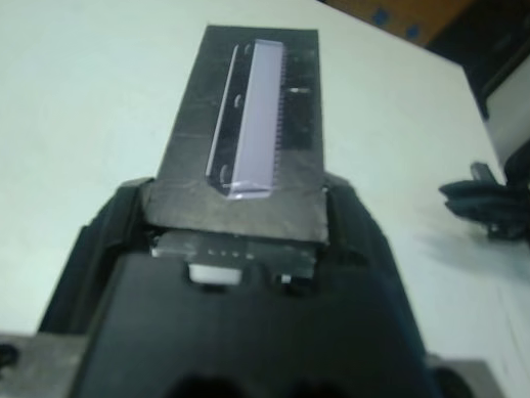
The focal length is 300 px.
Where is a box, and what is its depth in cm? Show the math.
Location: (240, 173)
Edge pixels: (173, 128), (322, 137)
Apparent size = sqrt((322 - 173)^2 + (137 - 128)^2) = 149 px
Real size: about 5.2 cm
Distance from the camera = focal length * real size / apparent size = 300 * 5.2 / 149 = 10.5 cm
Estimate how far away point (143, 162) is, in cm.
26.6
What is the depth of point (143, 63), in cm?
35.9
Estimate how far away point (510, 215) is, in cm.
22.8
